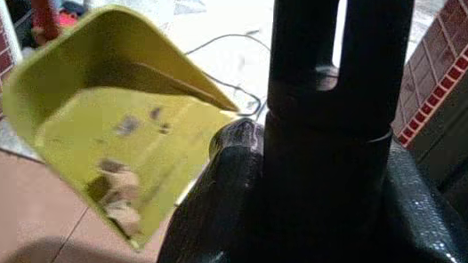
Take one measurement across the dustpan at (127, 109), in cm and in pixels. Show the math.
Real size ≈ 24.5 cm
Opposite edges: (61, 175), (182, 55)
Size in the image = sqrt((182 - 61)^2 + (175 - 55)^2) = 170 px
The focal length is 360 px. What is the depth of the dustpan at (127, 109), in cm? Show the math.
Depth = focal length * real size / size in the image = 360 * 24.5 / 170 = 51.9 cm
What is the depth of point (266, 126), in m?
0.063
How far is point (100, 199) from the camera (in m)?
0.465
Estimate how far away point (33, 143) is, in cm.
47.5
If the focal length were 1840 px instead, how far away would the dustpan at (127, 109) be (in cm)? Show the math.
Depth = focal length * real size / size in the image = 1840 * 24.5 / 170 = 265.2 cm
